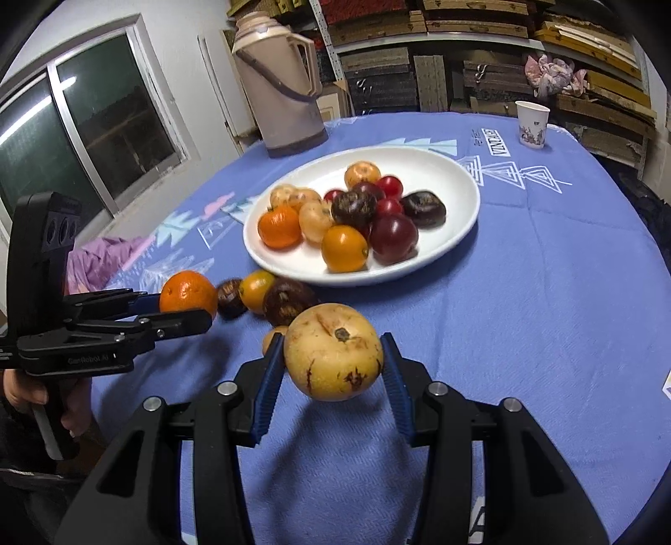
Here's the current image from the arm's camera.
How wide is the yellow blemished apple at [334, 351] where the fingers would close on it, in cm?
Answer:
4.1
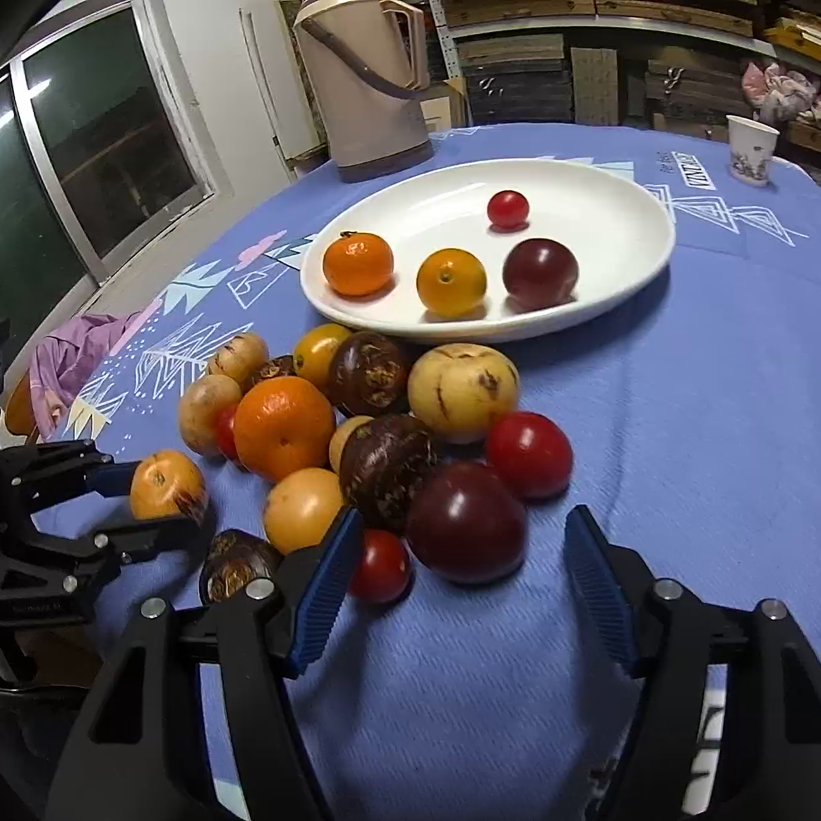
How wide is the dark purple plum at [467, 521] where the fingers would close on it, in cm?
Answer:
4.0
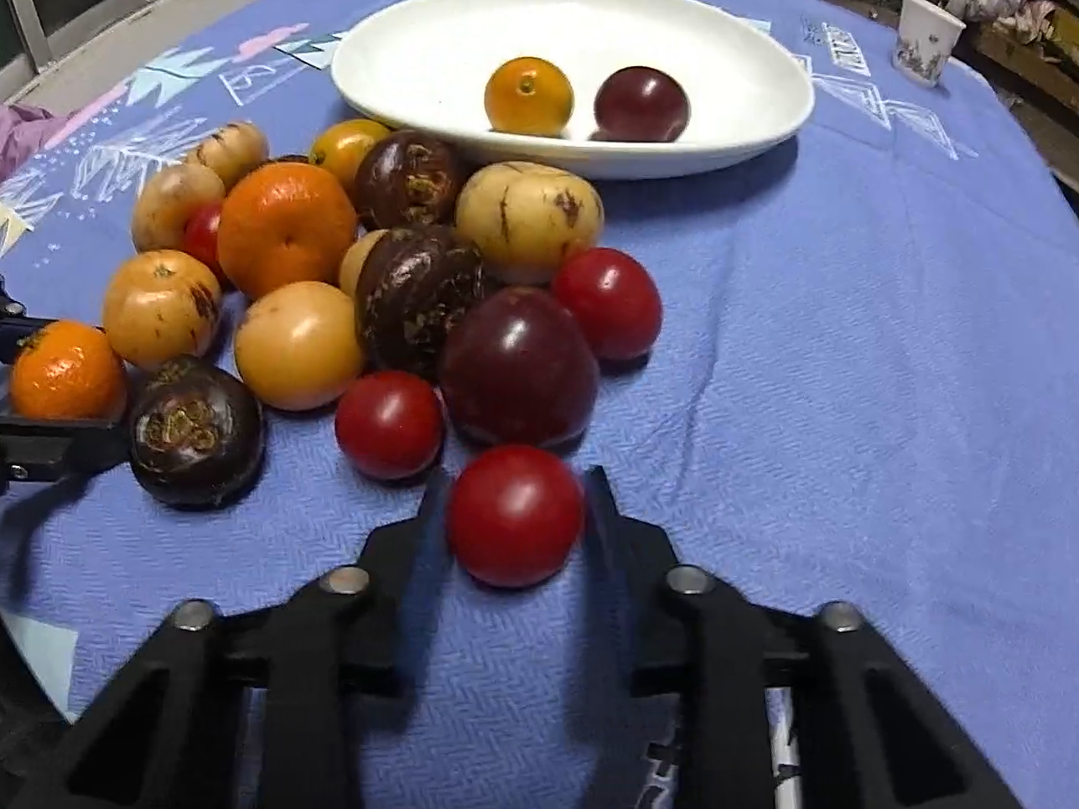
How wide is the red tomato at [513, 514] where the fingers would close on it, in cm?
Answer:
3.0
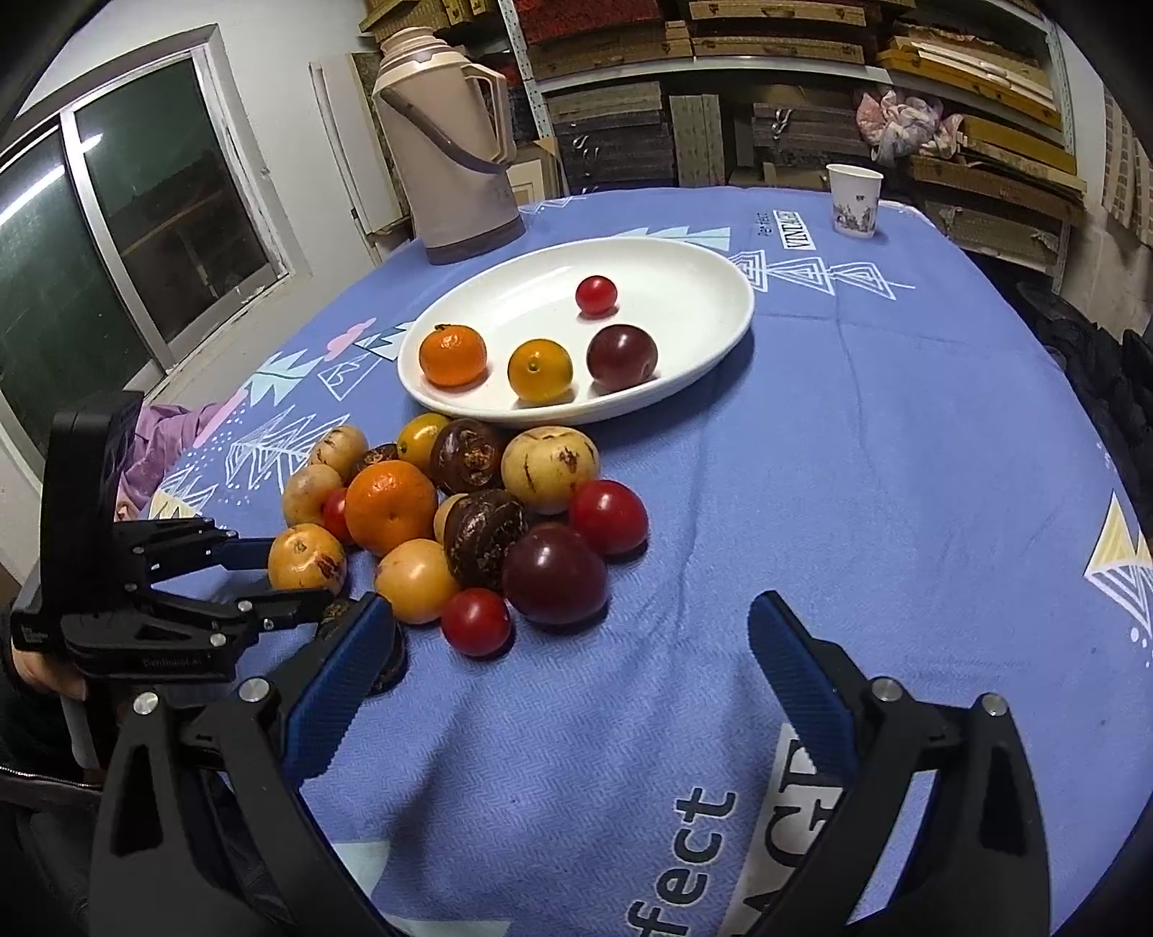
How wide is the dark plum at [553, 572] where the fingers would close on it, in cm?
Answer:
4.0
